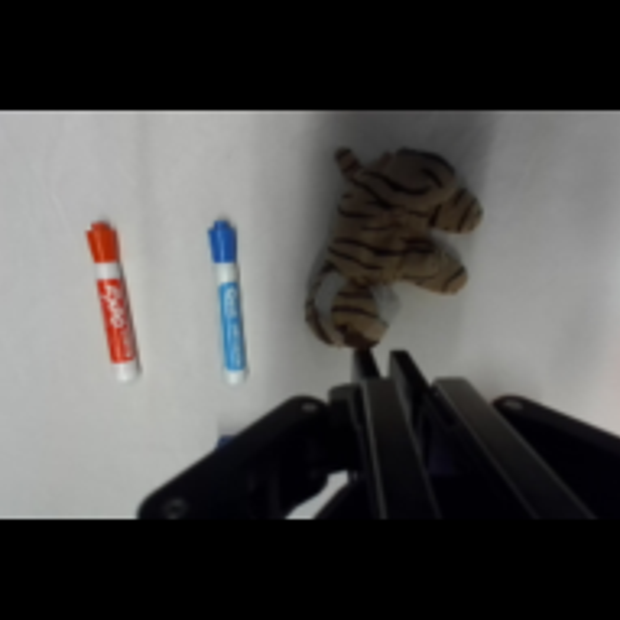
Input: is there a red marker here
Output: Yes
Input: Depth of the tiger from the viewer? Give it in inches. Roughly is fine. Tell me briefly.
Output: Close to 9 inches.
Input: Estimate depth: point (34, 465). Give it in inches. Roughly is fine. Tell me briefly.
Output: 14 inches from the camera.
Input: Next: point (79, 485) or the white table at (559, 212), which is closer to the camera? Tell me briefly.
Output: The white table at (559, 212), by the look of it.
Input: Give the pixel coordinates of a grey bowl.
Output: No grey bowl in view, so I can't say.
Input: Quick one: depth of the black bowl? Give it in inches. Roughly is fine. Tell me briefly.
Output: I can't see the black bowl here.
